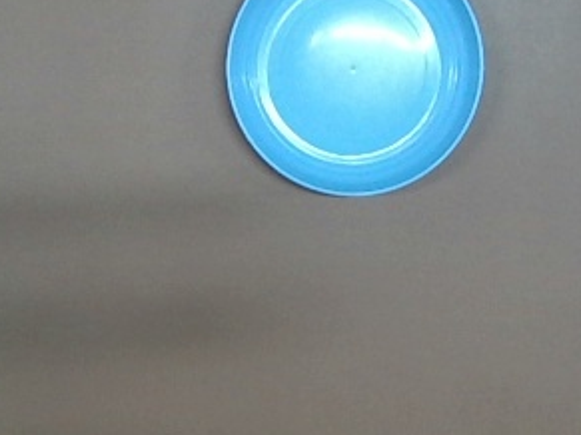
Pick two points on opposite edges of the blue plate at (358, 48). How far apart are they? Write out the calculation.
Physical span ≈ 19.7 cm
Opposite edges: (226, 65), (482, 65)
Span in pixels = 482 - 226 = 256 px
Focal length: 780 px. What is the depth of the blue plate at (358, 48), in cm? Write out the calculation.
Depth = focal length · physical span / span in pixels = 780 · 19.7 / 256 = 60.0 cm
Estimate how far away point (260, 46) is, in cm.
60.5
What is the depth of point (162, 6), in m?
0.609
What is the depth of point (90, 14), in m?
0.610
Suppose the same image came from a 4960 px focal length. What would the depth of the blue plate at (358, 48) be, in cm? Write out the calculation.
Depth = focal length · physical span / span in pixels = 4960 · 19.7 / 256 = 381.7 cm
